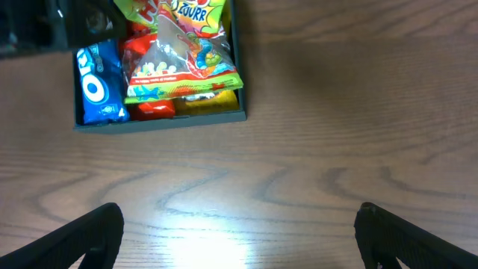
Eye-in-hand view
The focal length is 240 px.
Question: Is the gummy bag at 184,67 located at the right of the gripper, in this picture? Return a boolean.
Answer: False

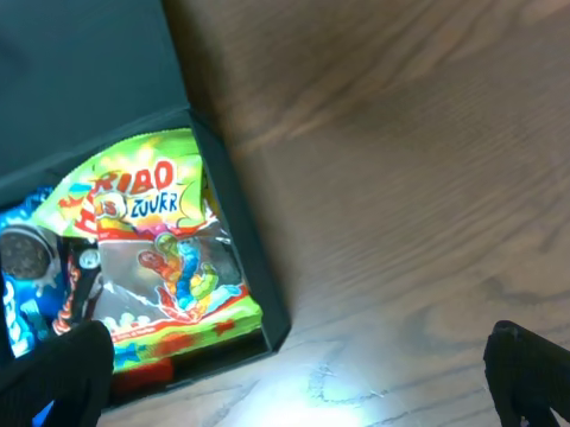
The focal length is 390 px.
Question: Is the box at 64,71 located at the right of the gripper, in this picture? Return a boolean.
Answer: False

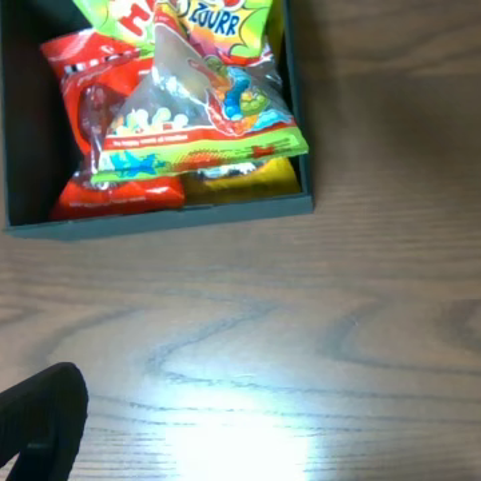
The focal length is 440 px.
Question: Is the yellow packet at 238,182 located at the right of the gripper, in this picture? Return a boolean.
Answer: False

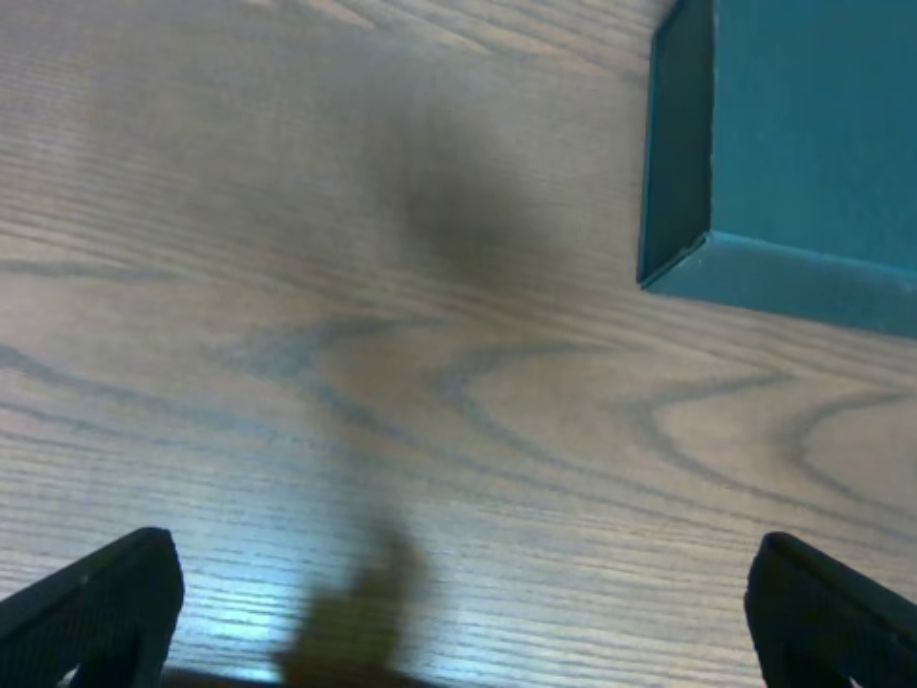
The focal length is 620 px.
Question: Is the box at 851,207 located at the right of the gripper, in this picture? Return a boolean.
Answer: True

